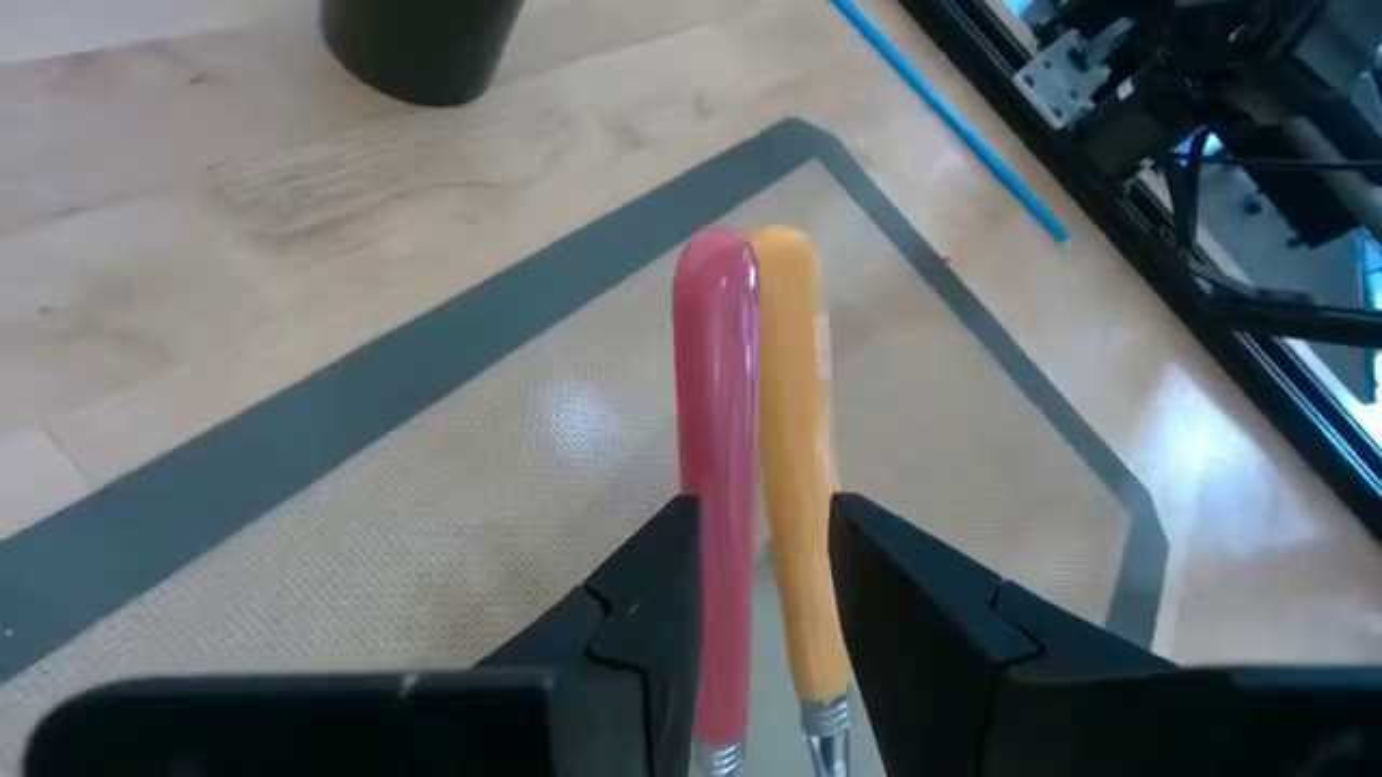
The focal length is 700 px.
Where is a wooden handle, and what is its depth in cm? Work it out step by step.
Position in the image: (793, 355)
Opposite edges: (784, 226), (814, 700)
Size in pixels = √((814 − 784)² + (700 − 226)²) = 475 px
True size ≈ 9.1 cm
Depth = focal length × true size ÷ size in pixels = 700 × 9.1 ÷ 475 = 13.4 cm
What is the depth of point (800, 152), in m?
0.350
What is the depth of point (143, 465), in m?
0.159
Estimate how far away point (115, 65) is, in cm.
19.7
